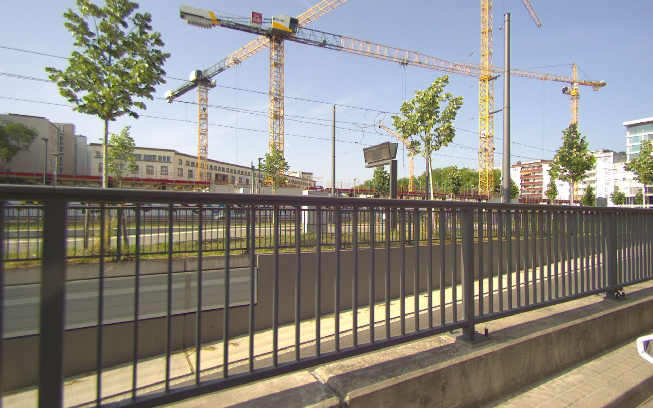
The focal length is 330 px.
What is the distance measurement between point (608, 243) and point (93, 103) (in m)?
9.44

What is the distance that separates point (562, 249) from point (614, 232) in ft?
4.22

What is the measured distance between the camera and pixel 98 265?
19.8ft

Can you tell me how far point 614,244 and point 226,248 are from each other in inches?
256

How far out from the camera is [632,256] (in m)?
4.27

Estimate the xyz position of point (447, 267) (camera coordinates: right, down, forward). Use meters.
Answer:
(3.75, 1.86, 10.64)

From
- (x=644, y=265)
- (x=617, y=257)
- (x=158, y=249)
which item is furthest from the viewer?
(x=158, y=249)

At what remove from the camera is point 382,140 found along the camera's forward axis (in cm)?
1292

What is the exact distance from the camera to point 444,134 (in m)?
12.0

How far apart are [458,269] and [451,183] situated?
2603cm

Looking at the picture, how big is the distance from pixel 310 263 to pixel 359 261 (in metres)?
1.46

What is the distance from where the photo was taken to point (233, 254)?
24.0 feet

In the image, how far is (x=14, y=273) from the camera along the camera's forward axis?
17.7ft

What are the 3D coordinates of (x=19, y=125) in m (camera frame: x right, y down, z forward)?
(-68.81, -17.38, 74.57)

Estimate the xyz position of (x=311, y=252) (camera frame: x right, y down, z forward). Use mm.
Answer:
(-427, 1072, 8098)

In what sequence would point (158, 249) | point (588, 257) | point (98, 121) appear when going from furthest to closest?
point (158, 249) → point (98, 121) → point (588, 257)

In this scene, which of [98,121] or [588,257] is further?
[98,121]

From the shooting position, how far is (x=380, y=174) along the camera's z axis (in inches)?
1202

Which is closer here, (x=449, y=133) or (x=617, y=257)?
(x=617, y=257)

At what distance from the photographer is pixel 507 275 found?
37.2 ft

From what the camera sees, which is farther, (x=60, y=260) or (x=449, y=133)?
(x=449, y=133)

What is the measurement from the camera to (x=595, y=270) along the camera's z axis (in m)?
3.68

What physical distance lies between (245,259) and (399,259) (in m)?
4.48
